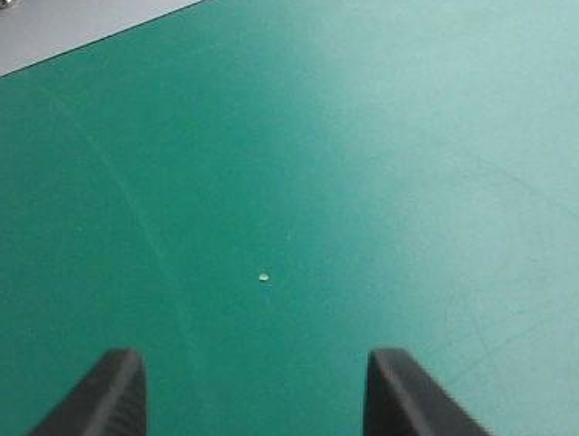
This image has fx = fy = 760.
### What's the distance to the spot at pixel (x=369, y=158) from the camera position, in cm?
Roughly 49.1cm

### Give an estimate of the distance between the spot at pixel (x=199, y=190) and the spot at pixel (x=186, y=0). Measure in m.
Roughly 1.667m

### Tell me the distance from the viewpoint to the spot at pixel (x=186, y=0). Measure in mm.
Roughly 2066mm

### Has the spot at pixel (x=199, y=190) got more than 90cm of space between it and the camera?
No

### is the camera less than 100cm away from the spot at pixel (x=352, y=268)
Yes

